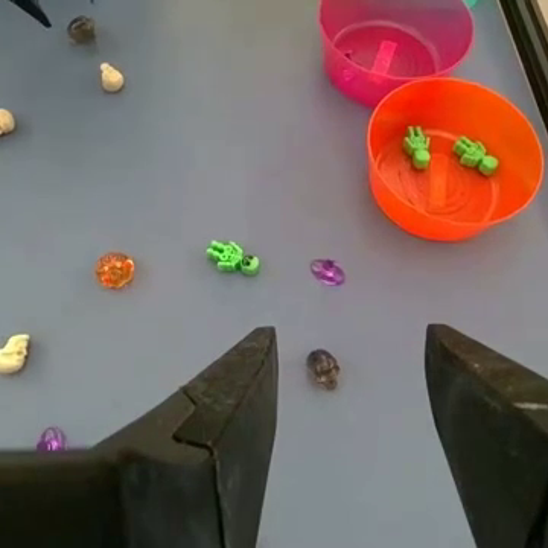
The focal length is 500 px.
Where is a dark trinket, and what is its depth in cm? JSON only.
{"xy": [323, 367], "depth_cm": 29.4}
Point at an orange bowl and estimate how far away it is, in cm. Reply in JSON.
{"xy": [454, 157], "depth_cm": 37.2}
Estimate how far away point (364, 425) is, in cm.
29.5
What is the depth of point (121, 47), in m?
0.395
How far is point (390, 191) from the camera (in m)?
0.317
